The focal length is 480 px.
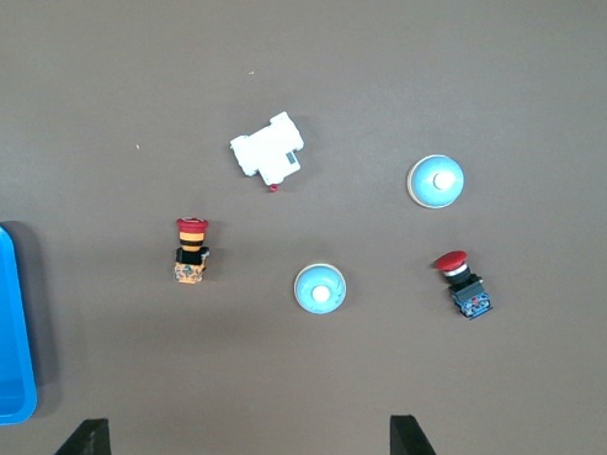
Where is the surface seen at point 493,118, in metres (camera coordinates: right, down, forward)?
(0.226, -0.129, 0.587)

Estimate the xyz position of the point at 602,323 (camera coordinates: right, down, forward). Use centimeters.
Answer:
(37.3, 12.1, 60.3)

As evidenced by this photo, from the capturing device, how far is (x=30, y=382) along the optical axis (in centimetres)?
57.2

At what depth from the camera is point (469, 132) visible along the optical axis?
588mm

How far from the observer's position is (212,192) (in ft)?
1.94

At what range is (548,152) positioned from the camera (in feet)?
1.93

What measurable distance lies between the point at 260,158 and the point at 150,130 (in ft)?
0.48

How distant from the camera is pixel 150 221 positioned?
591 mm

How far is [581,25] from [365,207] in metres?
0.33

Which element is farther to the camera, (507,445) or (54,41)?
(507,445)

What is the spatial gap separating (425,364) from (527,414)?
149mm

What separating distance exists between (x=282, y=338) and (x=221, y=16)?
401mm

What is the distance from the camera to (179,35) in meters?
0.58

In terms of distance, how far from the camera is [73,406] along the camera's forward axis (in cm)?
60.7

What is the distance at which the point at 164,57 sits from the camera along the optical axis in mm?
579

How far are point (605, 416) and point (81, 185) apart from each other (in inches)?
28.62

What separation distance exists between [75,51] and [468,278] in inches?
21.68

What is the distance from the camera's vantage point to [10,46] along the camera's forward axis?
57.6 centimetres

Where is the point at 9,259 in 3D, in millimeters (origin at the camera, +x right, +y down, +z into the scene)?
(-359, 39, 560)
